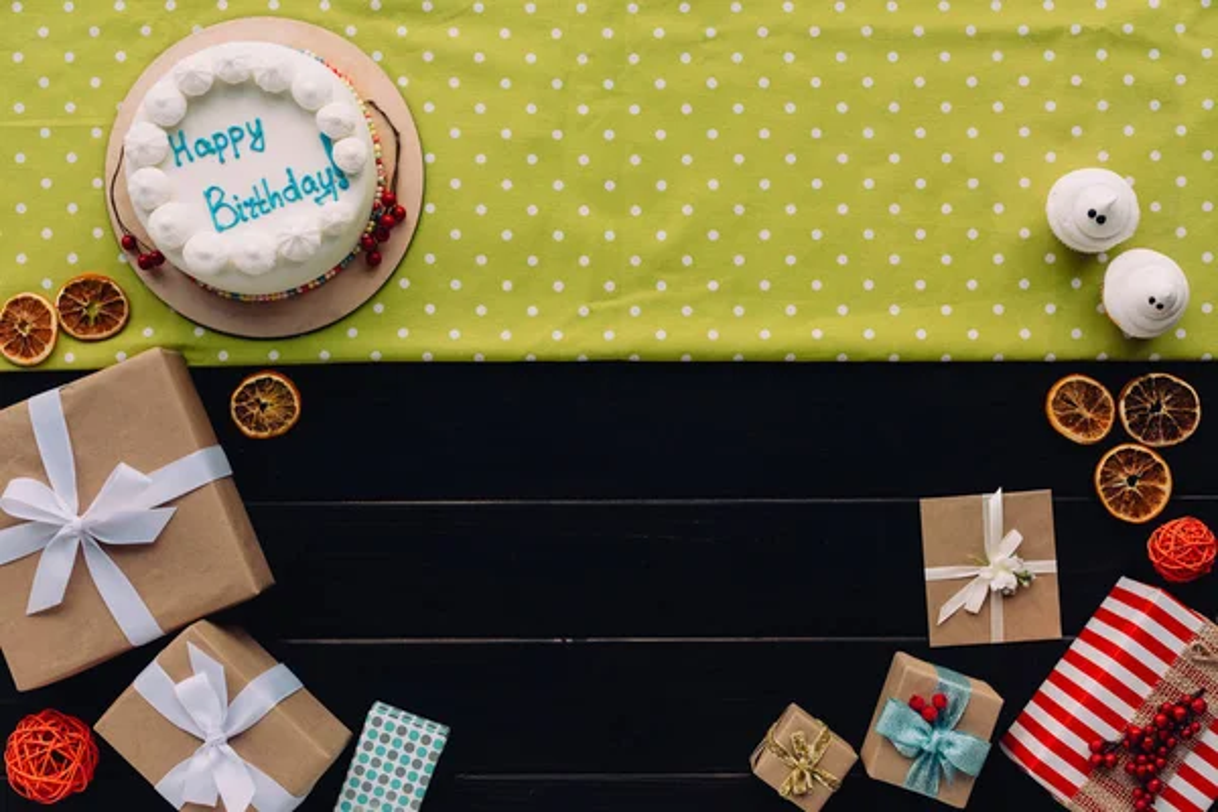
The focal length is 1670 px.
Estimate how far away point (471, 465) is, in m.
1.213
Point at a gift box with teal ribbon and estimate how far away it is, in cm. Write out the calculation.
Pixel: (930, 731)
Endpoints: (928, 796), (934, 666)
Apparent span = √((934 - 928)² + (796 - 666)²) = 130 px
Actual span ≈ 9.1 cm
Depth = focal length · actual span / apparent span = 1670 · 9.1 / 130 = 116.9 cm
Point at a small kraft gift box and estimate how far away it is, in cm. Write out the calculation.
Pixel: (991, 569)
Endpoints: (987, 494), (995, 642)
Apparent span = √((995 - 987)² + (642 - 494)²) = 148 px
Actual span ≈ 10.7 cm
Depth = focal length · actual span / apparent span = 1670 · 10.7 / 148 = 120.7 cm
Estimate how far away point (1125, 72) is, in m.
1.213
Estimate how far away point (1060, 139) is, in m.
1.213
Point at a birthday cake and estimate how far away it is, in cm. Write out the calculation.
Pixel: (254, 171)
Endpoints: (153, 86), (372, 260)
Apparent span = √((372 - 153)² + (260 - 86)²) = 280 px
Actual span ≈ 19.2 cm
Depth = focal length · actual span / apparent span = 1670 · 19.2 / 280 = 114.5 cm
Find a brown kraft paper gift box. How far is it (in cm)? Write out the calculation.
Pixel: (260, 746)
Endpoints: (114, 703), (350, 737)
Apparent span = √((350 - 114)² + (737 - 703)²) = 238 px
Actual span ≈ 16.3 cm
Depth = focal length · actual span / apparent span = 1670 · 16.3 / 238 = 114.4 cm
